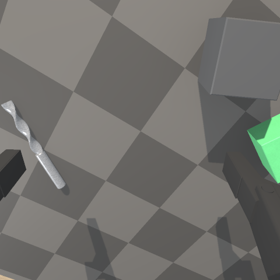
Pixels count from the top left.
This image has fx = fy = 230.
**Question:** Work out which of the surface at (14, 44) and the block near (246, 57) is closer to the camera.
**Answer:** the block near (246, 57)

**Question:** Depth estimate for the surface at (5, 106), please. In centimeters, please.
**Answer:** 16.0 centimeters

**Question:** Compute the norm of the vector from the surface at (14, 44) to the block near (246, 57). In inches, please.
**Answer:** 5.4 inches

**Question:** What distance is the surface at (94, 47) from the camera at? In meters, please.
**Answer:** 0.145 meters

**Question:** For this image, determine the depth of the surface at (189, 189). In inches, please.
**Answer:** 7.6 inches

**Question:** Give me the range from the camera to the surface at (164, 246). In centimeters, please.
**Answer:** 22.6 centimeters

